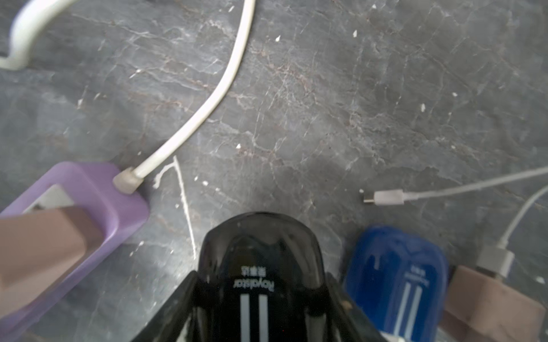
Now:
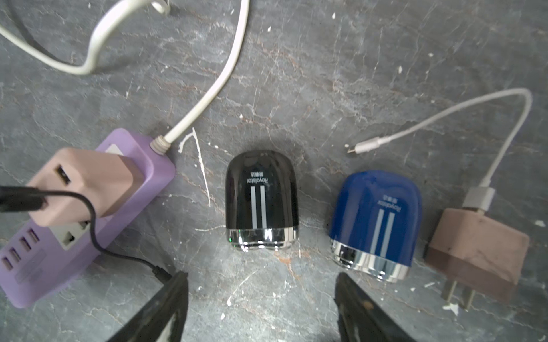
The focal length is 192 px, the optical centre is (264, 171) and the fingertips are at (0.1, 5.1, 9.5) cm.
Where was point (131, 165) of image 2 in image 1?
[82, 220]
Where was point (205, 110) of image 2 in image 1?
[192, 135]
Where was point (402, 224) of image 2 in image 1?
[428, 300]
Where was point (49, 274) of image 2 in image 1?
out of view
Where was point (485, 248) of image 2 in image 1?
[506, 321]
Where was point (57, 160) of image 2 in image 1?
out of view
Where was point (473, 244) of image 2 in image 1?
[495, 318]
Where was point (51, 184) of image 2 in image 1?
out of view
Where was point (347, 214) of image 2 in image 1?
[370, 286]
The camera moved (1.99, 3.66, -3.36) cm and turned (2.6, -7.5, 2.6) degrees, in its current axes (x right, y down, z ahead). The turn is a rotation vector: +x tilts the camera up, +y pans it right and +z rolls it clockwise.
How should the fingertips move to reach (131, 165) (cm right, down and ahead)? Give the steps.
Same point in image 1: (82, 220)
Lens distortion: small
With the camera's turn undone = (82, 220) rotated by (-2.6, 7.5, -2.6) degrees = (125, 231)
Disparity in y = 231 - 165 = 66 px
Pixels from centre = 231 - 171 = 60 px
Depth = (focal length · move down - pixels from centre · move ahead) / disparity = (192 · 3.66 - 60 · (-3.36)) / 66 = (702.72 - (-201.6)) / 66 = 904.32 / 66 = 13.7 cm
Right of the camera = (x - centre x) · depth / focal length = (131 - 264) · 13.7 / 192 = -9.5 cm
Down from the camera = (y - centre y) · depth / focal length = (165 - 171) · 13.7 / 192 = -0.4 cm
Offset = (right, down, depth) - fingertips = (-9.5, -0.4, 13.7) - (0.1, 5.1, 9.5) = (-9.6, -5.5, 4.2) cm
Between the fingers? no
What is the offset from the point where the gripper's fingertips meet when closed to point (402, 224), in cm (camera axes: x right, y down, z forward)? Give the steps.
Same point in image 1: (428, 300)
Lens distortion: small
With the camera's turn undone = (428, 300) rotated by (-2.6, 7.5, -2.6) degrees = (492, 323)
Disparity in y = 323 - 224 = 99 px
Pixels from centre = 323 - 171 = 152 px
Depth = (focal length · move down - pixels from centre · move ahead) / disparity = (192 · 3.66 - 152 · (-3.36)) / 99 = (702.72 - (-510.72)) / 99 = 1213.44 / 99 = 12.3 cm
Right of the camera ≈ 8.9 cm
Down from the camera ≈ 3.2 cm
Offset = (right, down, depth) - fingertips = (8.9, 3.2, 12.3) - (0.1, 5.1, 9.5) = (8.8, -1.9, 2.8) cm
Between the fingers? no
